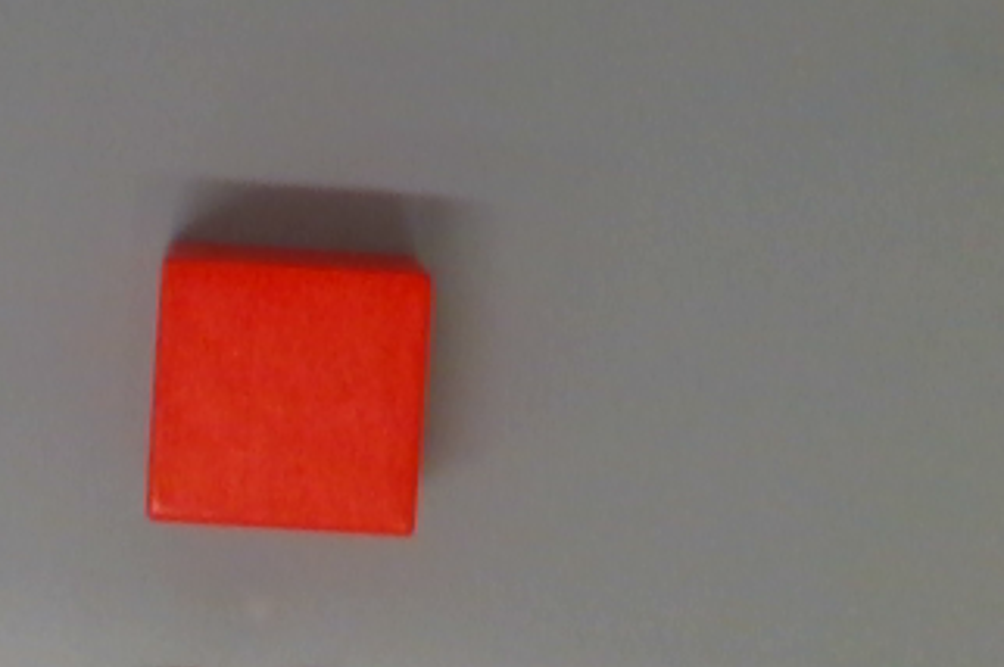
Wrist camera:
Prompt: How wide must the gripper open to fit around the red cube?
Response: It's about 0.043 metres across.

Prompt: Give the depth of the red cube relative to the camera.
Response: Around 0.309 metres.

